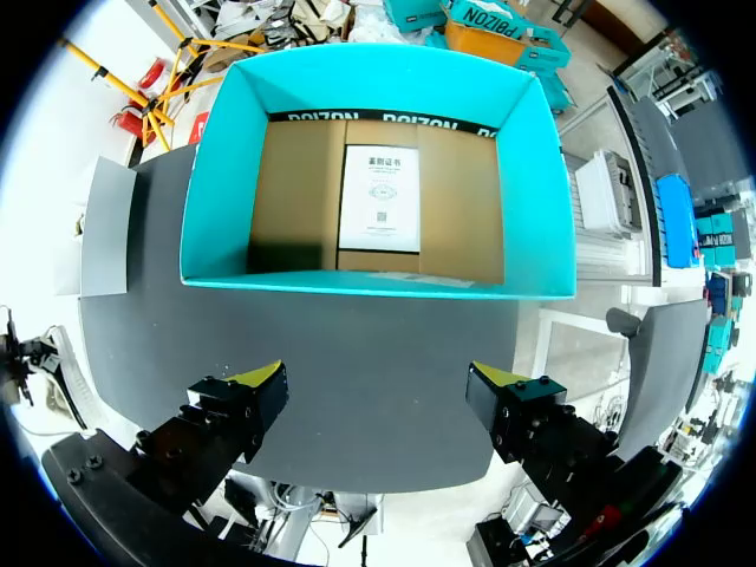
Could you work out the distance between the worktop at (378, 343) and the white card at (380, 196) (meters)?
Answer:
0.211
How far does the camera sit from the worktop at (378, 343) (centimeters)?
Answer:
35.0
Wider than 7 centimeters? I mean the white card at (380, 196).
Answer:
Yes.
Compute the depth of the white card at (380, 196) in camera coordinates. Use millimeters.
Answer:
350
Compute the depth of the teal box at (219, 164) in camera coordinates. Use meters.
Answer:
0.232
